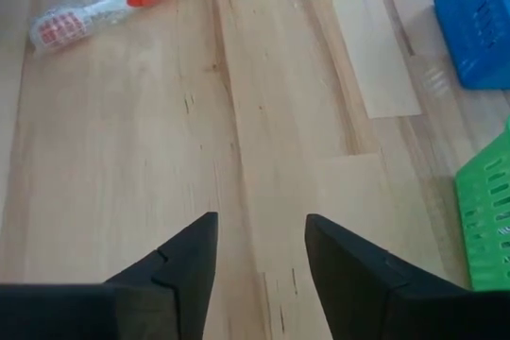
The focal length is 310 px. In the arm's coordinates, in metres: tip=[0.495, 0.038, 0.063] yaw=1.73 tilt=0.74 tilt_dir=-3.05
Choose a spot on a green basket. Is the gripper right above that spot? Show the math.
Green basket: at (499, 178)
Going straight down, the gripper lands at: (250, 249)
Offset right in the image: about 0.125 m
Offset up in the image: about 0.031 m
Image right, in the arm's axes = (cos(yaw), sin(yaw)) = (cos(1.73), sin(1.73)) = (-0.159, 0.987)
Image up, in the arm's axes = (-sin(yaw), cos(yaw)) = (-0.987, -0.159)
Move = offset right * image right + offset up * image up = 0.125 * (-0.159, 0.987) + 0.031 * (-0.987, -0.159) = (-0.050, 0.118) m
Target = tip + move = (0.495, 0.038) + (-0.050, 0.118) = (0.445, 0.156) m
Length of the move = sqrt((-0.050)^2 + 0.118^2) = 0.128 m
Lined up (within 0.02 m)? 0.128 >= 0.02, so no
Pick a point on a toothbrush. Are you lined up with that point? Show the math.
Toothbrush: at (66, 24)
Going straight down, the gripper lands at: (250, 249)
Offset right in the image: about -0.124 m
Offset up in the image: about 0.146 m
Image right, in the arm's axes = (cos(yaw), sin(yaw)) = (cos(1.73), sin(1.73)) = (-0.159, 0.987)
Image up, in the arm's axes = (-sin(yaw), cos(yaw)) = (-0.987, -0.159)
Move = offset right * image right + offset up * image up = -0.124 * (-0.159, 0.987) + 0.146 * (-0.987, -0.159) = (-0.124, -0.146) m
Target = tip + move = (0.495, 0.038) + (-0.124, -0.146) = (0.371, -0.108) m
Length of the move = sqrt((-0.124)^2 + (-0.146)^2) = 0.192 m
Lined up (within 0.02 m)? 0.192 >= 0.02, so no
